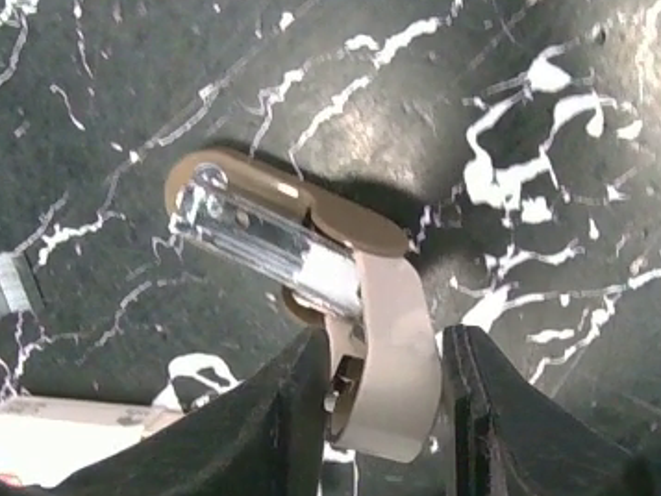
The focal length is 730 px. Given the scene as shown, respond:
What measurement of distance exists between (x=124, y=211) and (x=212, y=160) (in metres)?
0.038

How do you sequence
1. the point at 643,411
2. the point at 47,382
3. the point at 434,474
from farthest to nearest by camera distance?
the point at 47,382
the point at 434,474
the point at 643,411

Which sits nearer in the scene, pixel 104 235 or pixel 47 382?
pixel 104 235

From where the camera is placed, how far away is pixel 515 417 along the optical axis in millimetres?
90

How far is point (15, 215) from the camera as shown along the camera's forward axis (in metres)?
0.229

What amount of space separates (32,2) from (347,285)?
11.4 cm

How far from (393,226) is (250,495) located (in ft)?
0.395

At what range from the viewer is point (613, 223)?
17.9cm

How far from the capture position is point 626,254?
180 mm

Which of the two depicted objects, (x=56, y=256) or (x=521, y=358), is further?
(x=56, y=256)

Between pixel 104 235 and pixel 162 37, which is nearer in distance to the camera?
pixel 162 37

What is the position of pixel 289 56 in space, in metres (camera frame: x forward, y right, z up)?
(0.189, -0.010, 0.049)

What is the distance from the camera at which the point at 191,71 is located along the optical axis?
19.8 centimetres

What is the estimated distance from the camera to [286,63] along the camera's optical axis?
0.189 metres

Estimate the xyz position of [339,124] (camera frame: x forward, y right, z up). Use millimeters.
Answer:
(191, 3, 32)

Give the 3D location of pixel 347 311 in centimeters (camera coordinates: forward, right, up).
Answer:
(17.5, 0.4, -1.5)

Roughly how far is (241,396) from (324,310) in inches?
3.09

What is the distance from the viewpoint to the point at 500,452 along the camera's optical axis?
78 mm

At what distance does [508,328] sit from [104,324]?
12.3cm

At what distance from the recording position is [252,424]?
0.091 metres

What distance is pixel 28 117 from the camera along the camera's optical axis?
0.216m

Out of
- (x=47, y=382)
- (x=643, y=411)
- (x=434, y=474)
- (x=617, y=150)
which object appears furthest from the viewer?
(x=47, y=382)

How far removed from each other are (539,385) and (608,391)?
19 millimetres
